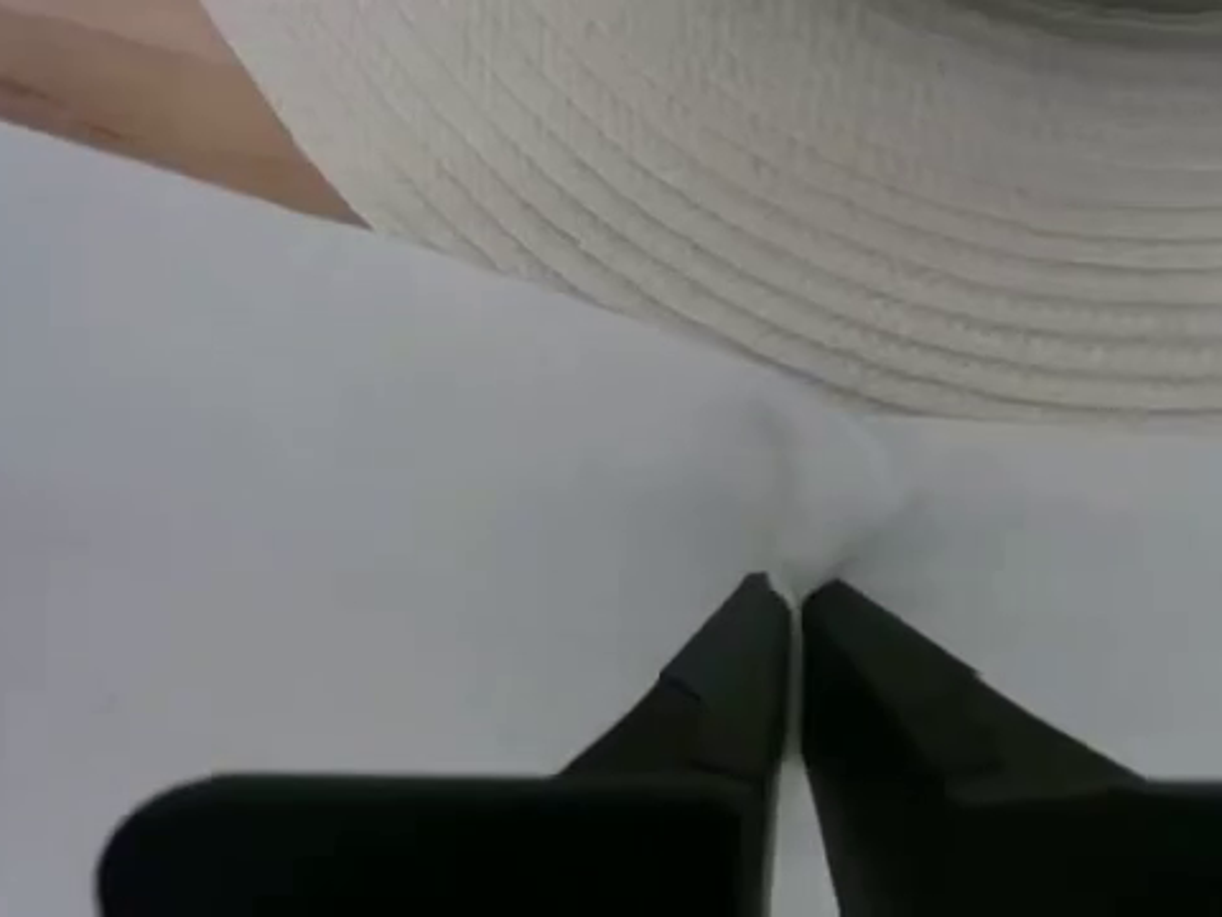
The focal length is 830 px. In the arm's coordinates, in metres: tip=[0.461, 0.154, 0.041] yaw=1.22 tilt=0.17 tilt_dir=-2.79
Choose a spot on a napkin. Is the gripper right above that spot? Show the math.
Napkin: at (815, 520)
Spot straight below the gripper: (789, 518)
Offset right in the image ≈ 0.005 m
Offset up in the image ≈ 0.000 m
Image right, in the arm's axes = (cos(yaw), sin(yaw)) = (cos(1.22), sin(1.22)) = (0.344, 0.939)
Image up, in the arm's axes = (-sin(yaw), cos(yaw)) = (-0.939, 0.344)
Move = offset right × image right + offset up × image up = 0.005 × (0.344, 0.939) + 0.000 × (-0.939, 0.344) = (0.002, 0.005) m
Goal = tip + move = (0.461, 0.154) + (0.002, 0.005) = (0.463, 0.159) m
Distance to move = √(0.002² + 0.005²) = 0.005 m
Lined up (within 0.02 m)? 0.005 < 0.02, so yes
